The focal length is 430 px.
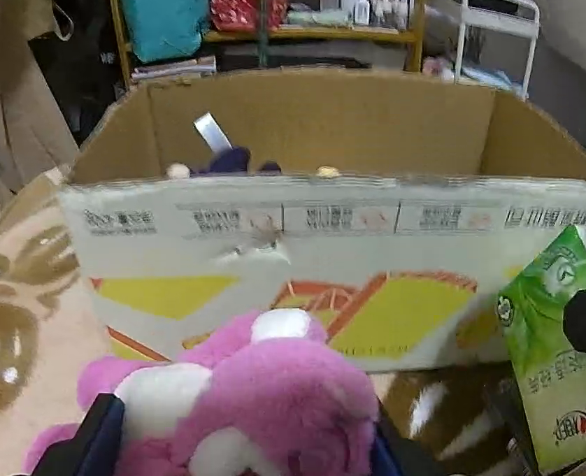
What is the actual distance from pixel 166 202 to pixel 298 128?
0.508 feet

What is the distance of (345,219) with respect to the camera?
14.8 centimetres

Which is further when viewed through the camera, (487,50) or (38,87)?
(487,50)

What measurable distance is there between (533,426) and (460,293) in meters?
0.068

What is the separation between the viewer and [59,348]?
22.7cm

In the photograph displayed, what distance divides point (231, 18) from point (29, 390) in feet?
2.840

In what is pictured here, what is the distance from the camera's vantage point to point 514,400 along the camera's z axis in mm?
181

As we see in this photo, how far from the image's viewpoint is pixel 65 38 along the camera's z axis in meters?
0.844

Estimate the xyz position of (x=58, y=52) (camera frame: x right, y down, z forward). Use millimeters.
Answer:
(-533, -460, 847)

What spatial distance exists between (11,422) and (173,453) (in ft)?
0.554

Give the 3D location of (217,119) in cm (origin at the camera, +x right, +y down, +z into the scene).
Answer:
(-4.7, -7.6, 26.6)

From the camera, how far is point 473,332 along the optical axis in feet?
0.636

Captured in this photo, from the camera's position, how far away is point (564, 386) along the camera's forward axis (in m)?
0.114

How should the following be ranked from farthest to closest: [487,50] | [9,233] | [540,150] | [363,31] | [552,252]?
[487,50], [363,31], [9,233], [540,150], [552,252]

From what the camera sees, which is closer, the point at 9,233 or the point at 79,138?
the point at 9,233

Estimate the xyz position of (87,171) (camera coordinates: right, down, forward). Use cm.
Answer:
(-8.3, -2.9, 16.2)

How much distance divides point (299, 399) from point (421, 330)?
116 millimetres

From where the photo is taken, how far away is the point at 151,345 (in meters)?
0.183

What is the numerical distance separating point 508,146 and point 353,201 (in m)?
0.179

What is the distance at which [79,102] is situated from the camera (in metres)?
0.929

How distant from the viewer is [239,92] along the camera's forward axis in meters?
0.258

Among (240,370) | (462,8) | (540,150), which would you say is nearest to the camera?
(240,370)

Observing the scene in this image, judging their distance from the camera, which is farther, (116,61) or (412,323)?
(116,61)
